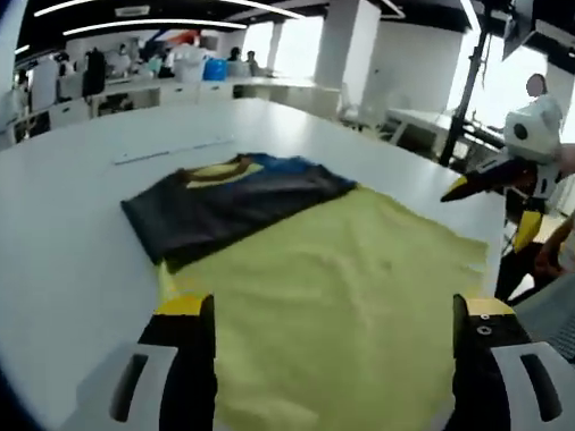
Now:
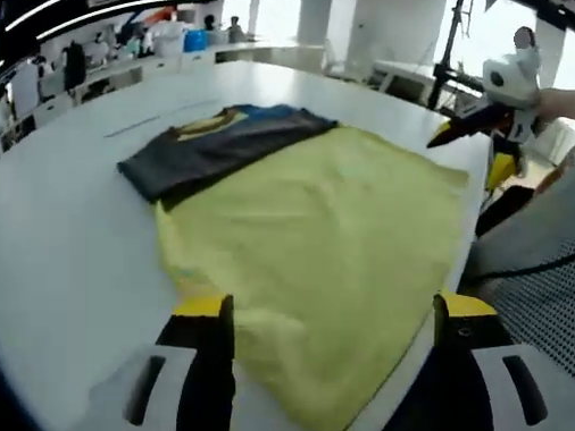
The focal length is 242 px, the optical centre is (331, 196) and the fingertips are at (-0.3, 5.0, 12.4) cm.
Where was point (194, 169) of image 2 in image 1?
[203, 228]
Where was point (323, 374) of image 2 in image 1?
out of view
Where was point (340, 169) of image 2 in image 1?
[358, 243]
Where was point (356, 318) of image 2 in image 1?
[368, 409]
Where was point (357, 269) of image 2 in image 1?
[372, 361]
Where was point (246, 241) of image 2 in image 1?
[257, 320]
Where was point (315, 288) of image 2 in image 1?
[328, 379]
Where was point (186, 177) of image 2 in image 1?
[194, 237]
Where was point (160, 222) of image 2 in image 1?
[164, 287]
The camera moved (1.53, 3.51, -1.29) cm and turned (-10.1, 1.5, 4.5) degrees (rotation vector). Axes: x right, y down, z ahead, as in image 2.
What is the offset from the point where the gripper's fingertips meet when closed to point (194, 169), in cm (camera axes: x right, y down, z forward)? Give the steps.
Match in image 1: (203, 228)
Lens distortion: too large to triangulate
Depth by eye ≈ 24.5 cm
Right of the camera ≈ -15.8 cm
Down from the camera ≈ -3.0 cm
Offset = (right, down, depth) - fingertips = (-15.8, -3.0, 24.5) - (-0.3, 5.0, 12.4) = (-15.5, -8.0, 12.1) cm
Between the fingers? no
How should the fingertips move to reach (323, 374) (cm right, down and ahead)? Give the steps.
Match in image 1: out of view, so can't triangulate
Depth by eye ≈ 11.3 cm
Right of the camera ≈ -0.5 cm
Down from the camera ≈ 10.5 cm
Offset = (right, down, depth) - fingertips = (-0.5, 10.5, 11.3) - (-0.3, 5.0, 12.4) = (-0.2, 5.5, -1.1) cm
Between the fingers? no
